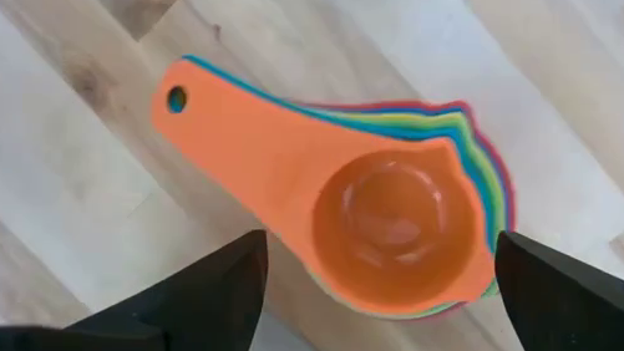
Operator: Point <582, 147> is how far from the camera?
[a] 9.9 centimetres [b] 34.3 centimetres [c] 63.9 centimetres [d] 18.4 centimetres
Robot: d
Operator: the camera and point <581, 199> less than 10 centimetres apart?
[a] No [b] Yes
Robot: a
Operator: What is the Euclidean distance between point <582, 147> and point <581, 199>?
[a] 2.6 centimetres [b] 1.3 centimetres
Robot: a
